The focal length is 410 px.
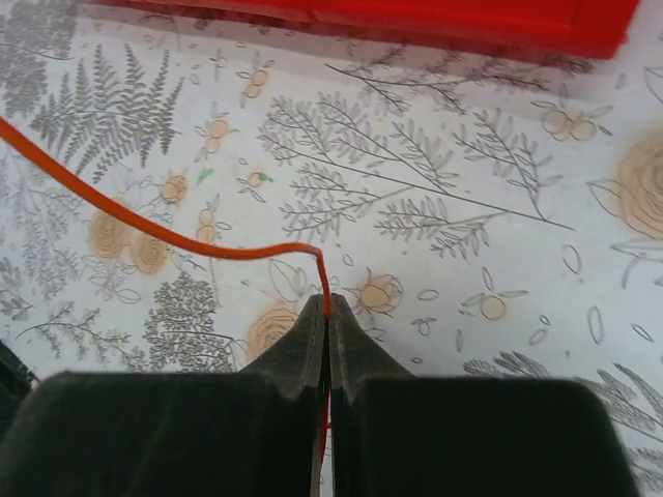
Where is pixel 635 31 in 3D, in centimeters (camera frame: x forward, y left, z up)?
(15.1, -11.4, 8.3)

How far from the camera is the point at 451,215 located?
170mm

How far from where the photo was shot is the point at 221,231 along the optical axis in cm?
22.0

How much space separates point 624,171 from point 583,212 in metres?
0.020

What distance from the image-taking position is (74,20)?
1.010 feet

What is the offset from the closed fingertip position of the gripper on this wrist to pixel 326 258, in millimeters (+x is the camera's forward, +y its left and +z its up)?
(43, 1, 17)

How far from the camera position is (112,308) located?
0.248m

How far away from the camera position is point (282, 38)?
8.69 inches

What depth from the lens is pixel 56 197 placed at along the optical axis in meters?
0.287

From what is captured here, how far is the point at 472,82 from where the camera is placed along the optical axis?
6.85 inches

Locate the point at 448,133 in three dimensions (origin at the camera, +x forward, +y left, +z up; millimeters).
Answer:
(176, -50, 52)

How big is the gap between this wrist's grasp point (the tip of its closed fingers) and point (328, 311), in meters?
0.024

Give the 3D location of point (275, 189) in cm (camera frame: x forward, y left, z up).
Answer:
(20.9, 2.9, 3.2)

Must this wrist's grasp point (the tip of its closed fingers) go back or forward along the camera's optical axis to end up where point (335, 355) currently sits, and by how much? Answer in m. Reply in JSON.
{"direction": "back", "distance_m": 0.059}

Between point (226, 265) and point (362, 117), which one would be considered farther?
point (226, 265)

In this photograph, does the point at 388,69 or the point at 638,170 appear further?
the point at 388,69

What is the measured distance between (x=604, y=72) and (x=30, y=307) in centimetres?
35.7

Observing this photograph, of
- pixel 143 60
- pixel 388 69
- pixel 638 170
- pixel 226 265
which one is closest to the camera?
pixel 638 170

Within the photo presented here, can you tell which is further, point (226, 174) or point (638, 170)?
point (226, 174)

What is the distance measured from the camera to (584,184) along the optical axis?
5.95 inches

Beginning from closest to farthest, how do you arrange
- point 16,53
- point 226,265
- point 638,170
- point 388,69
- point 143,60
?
point 638,170, point 388,69, point 226,265, point 143,60, point 16,53

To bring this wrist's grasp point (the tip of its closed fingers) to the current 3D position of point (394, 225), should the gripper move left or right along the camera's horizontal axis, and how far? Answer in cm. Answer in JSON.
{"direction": "right", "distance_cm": 2.9}

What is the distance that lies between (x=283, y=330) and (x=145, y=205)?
124 millimetres

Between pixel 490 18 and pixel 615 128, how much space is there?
6.2 cm

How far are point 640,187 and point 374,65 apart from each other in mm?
123

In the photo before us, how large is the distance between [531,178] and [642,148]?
37 mm

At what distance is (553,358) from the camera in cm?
14.8
